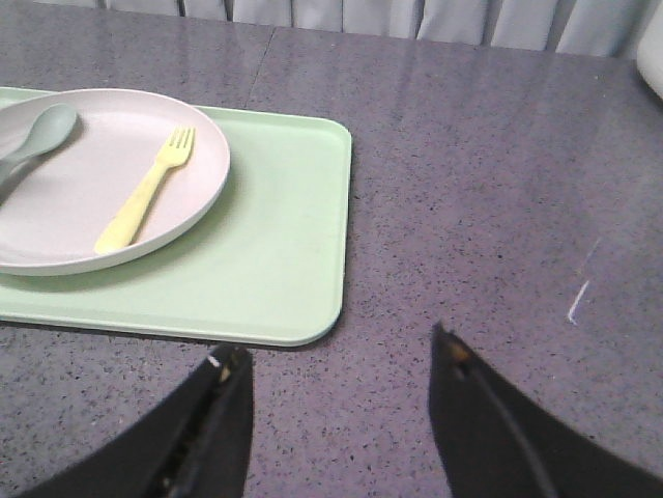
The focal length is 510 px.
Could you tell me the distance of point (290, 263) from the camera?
1.223ft

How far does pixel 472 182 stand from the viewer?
18.28 inches

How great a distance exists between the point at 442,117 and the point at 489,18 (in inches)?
8.58

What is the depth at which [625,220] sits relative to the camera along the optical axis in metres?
0.44

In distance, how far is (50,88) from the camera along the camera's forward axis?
0.54 m

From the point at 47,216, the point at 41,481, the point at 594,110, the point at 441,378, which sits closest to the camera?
the point at 441,378

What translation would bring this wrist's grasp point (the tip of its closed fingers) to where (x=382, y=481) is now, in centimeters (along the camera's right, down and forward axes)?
(2.5, 9.5, 15.0)

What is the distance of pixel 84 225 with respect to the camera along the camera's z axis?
0.39 meters

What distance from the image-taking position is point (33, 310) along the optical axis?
32.8 cm

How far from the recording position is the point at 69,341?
0.32m

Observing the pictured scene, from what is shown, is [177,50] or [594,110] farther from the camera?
[177,50]

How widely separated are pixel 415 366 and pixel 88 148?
0.34 metres

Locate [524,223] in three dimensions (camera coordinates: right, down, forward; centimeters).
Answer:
(16.3, -1.1, 42.6)

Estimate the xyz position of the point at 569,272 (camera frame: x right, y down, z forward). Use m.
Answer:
(0.182, 0.027, 0.387)

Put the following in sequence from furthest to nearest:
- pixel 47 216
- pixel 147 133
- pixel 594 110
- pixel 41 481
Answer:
1. pixel 594 110
2. pixel 147 133
3. pixel 47 216
4. pixel 41 481

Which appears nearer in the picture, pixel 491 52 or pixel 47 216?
pixel 47 216

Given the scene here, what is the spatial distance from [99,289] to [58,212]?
0.302 ft

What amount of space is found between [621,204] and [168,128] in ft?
1.37

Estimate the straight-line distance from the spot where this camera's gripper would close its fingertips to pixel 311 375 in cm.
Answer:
20.0

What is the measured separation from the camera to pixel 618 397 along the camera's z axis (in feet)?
1.02

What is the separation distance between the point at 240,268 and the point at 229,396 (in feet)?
0.90

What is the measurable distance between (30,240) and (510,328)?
0.34 metres

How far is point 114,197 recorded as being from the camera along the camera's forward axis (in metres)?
0.41

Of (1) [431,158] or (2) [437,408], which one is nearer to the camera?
(2) [437,408]

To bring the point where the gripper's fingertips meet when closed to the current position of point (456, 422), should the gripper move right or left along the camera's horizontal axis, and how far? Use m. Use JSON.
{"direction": "right", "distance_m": 0.021}

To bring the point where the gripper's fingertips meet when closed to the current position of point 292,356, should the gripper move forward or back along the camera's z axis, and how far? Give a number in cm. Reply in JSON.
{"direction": "forward", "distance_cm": 20.1}

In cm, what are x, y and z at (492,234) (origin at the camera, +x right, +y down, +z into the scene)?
(13.3, -0.2, 41.3)
